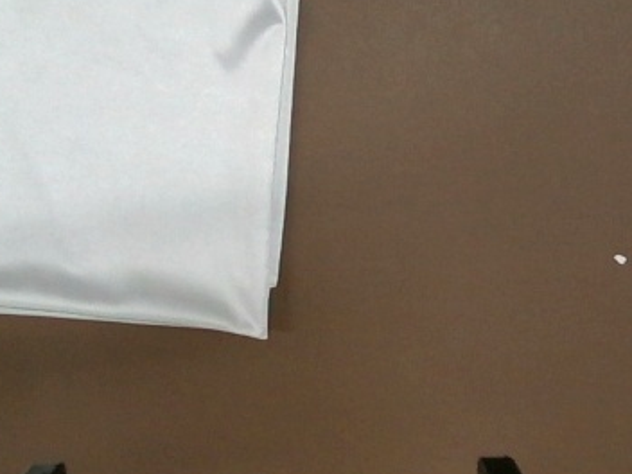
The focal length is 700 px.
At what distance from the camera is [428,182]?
1.907ft

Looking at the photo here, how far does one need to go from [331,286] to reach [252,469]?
0.183 meters

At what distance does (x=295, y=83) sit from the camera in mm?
566

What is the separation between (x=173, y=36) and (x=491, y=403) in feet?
1.359

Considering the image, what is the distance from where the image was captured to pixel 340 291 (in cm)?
59.9

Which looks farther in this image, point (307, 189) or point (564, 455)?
point (564, 455)

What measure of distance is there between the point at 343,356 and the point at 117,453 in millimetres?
221

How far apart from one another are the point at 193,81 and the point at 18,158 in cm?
15.9

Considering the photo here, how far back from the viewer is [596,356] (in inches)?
23.99

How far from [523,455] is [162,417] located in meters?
0.324

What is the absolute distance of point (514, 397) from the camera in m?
0.617

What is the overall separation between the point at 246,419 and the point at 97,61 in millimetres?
330

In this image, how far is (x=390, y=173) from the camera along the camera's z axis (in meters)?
0.580

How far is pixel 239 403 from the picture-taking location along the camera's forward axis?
61.8 centimetres

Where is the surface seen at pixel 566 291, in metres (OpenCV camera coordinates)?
(0.216, 0.047, 0.599)

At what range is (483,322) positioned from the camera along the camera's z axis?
1.981ft

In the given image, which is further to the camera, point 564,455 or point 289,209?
point 564,455

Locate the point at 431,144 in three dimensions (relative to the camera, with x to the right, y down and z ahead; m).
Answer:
(0.096, -0.077, 0.575)

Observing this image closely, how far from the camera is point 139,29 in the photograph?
21.83 inches

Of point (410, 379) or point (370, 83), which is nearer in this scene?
point (370, 83)

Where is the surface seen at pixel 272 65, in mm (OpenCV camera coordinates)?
(-35, -138, 557)
